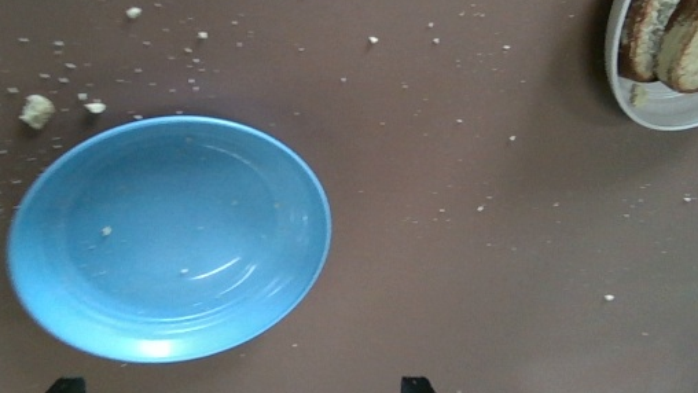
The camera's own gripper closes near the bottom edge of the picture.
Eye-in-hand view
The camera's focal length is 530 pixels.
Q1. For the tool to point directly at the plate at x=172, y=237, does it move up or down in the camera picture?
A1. up

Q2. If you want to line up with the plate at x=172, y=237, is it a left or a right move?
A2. left

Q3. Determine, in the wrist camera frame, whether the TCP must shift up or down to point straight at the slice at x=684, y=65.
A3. up

